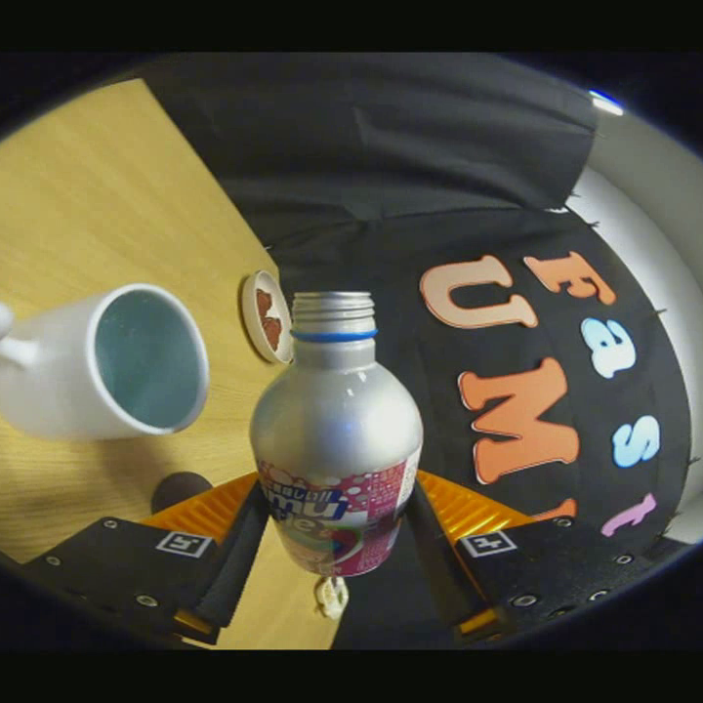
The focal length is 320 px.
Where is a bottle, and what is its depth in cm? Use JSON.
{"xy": [336, 418], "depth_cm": 9.4}
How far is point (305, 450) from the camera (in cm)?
9.4
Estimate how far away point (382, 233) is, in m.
0.914
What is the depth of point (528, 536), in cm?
6.8
